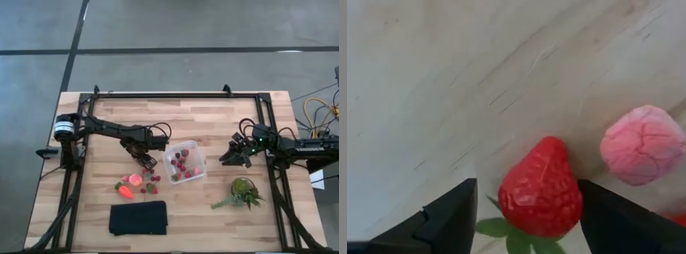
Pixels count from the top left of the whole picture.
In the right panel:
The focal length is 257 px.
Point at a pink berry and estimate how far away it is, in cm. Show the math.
Position in the image: (642, 146)
Opposite edges: (611, 172), (673, 121)
Apparent size = √((673 - 611)² + (172 - 121)²) = 80 px
True size ≈ 2.8 cm
Distance from the camera = focal length × true size / apparent size = 257 × 2.8 / 80 = 9.0 cm
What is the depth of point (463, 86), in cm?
10.3
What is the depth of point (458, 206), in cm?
7.7
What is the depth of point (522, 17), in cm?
9.0
